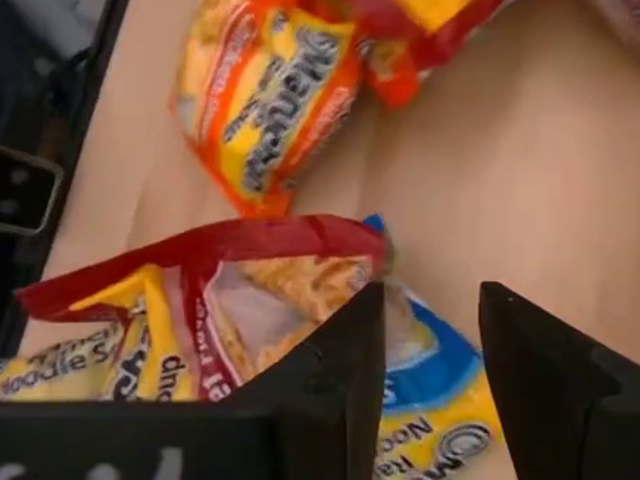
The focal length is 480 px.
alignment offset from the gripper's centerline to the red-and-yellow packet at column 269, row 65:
Left 6.5 cm and up 4.5 cm.
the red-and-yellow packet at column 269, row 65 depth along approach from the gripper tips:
12.5 cm.
